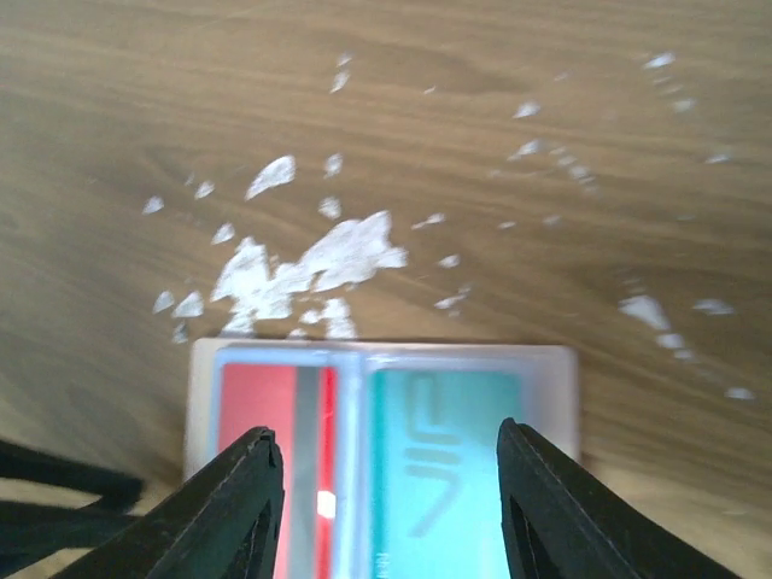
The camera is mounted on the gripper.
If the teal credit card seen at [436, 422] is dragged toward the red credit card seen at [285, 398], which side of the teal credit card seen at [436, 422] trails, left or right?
right
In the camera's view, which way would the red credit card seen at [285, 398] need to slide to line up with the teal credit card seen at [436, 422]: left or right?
right
